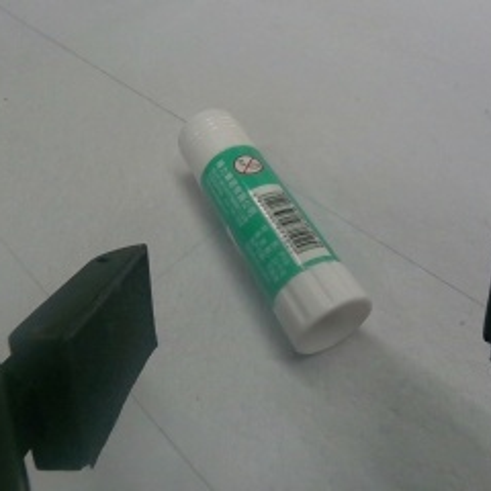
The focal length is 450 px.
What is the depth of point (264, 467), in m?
0.119
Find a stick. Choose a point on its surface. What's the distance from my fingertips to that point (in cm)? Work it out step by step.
Where the fingertips would meet: at (314, 271), depth ≈ 11.2 cm
Stick: at (273, 228), depth ≈ 13.3 cm
Ahead = object depth - fingertip depth = 13.3 - 11.2 = 2.1 cm
Right of the fingertips ≈ -1.1 cm
Down from the fingertips ≈ -1.2 cm
Distance = √(ahead² + right² + down²) = √(2.1² + (-1.1)² + (-1.2)²) = 2.7 cm
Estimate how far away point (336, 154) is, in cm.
18.7
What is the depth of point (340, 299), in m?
0.120
